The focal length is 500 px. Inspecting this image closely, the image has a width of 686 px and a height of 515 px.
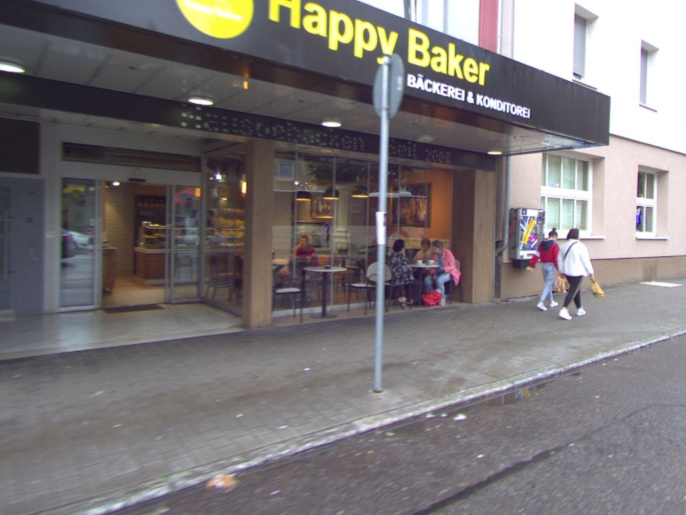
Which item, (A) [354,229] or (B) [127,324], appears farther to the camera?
(A) [354,229]

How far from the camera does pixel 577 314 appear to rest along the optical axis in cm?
875

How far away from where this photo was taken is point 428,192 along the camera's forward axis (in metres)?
11.5

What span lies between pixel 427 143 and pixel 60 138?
6005 millimetres

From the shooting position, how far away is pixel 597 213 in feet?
41.1

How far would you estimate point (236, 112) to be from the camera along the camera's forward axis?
22.5 feet

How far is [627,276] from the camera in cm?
1316

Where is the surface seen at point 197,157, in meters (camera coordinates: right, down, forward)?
(-2.73, -1.84, 9.82)

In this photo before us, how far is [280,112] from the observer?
7037 mm

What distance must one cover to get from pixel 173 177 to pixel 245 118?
10.1ft

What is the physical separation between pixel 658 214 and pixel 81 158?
50.4ft

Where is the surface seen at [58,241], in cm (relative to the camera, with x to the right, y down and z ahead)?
(-451, -26, 858)

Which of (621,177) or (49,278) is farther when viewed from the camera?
(621,177)

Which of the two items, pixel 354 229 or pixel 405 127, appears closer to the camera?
pixel 405 127

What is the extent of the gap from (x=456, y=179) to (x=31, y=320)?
7698mm

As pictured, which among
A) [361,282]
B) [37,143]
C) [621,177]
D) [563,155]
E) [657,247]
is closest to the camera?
[37,143]

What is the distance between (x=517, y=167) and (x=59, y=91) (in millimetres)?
8126

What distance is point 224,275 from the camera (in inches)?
392

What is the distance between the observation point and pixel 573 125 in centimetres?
741

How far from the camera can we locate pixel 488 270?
10.0 meters

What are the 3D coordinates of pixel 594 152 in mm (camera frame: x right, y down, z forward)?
(6405, -2549, 12104)

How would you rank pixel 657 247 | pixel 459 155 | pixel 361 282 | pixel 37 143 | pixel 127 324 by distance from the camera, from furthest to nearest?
pixel 657 247 → pixel 361 282 → pixel 459 155 → pixel 37 143 → pixel 127 324

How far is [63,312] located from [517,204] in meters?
8.53
